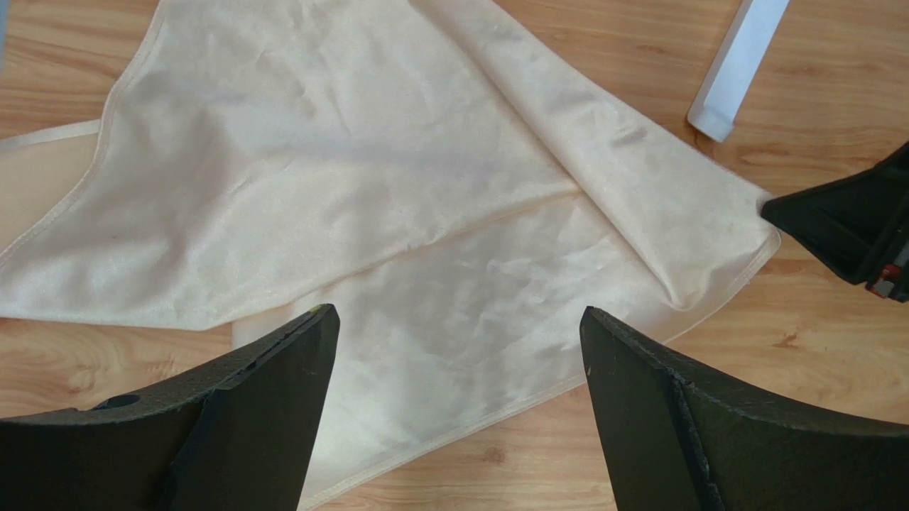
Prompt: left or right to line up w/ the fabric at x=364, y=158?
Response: Left, I think.

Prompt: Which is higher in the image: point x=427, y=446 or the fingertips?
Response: The fingertips are higher in the image.

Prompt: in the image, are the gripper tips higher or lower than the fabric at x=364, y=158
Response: The gripper tips are lower in the image.

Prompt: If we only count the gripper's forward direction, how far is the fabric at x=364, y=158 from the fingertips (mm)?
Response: 191 millimeters.

